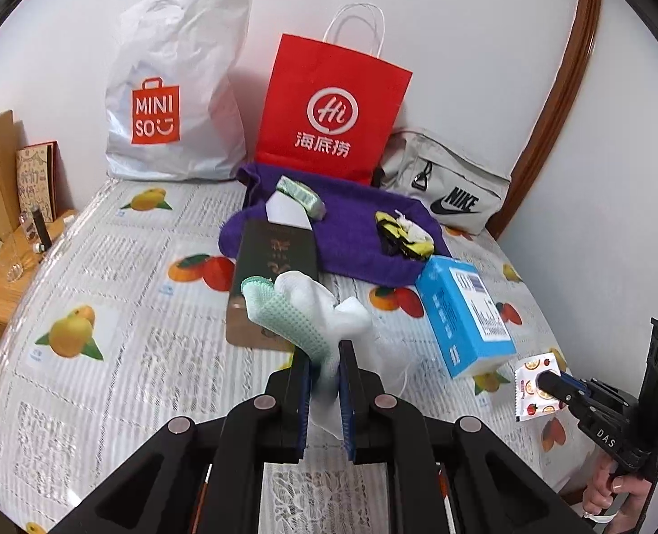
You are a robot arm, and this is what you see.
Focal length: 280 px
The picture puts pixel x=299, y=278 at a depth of 13 cm.
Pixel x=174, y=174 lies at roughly 38 cm from the camera.
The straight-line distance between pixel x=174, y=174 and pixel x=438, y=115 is 58 cm.
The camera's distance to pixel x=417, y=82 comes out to 49 cm.
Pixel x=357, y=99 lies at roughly 40 cm from the camera.
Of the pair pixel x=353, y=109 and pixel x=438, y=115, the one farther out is pixel x=438, y=115.
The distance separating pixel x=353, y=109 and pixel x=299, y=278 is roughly 40 cm.
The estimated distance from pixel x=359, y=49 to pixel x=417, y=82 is 15 cm.
